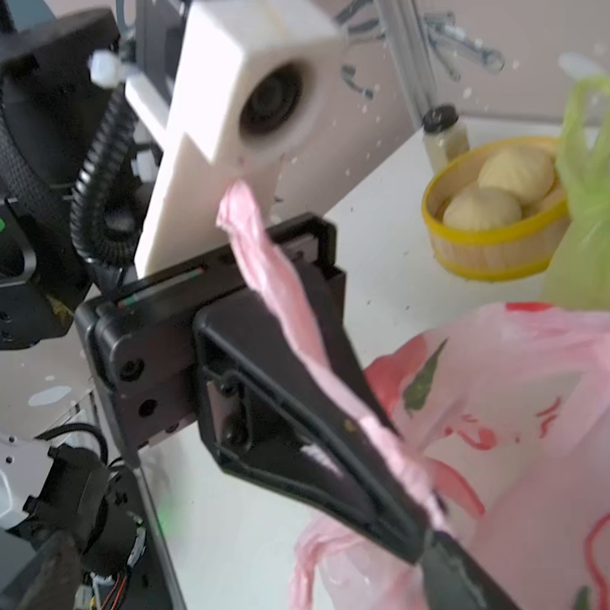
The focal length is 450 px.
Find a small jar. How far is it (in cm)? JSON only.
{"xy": [446, 140], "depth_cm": 57.8}
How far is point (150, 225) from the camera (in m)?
0.14
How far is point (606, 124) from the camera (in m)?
0.33
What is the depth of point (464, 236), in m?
0.48
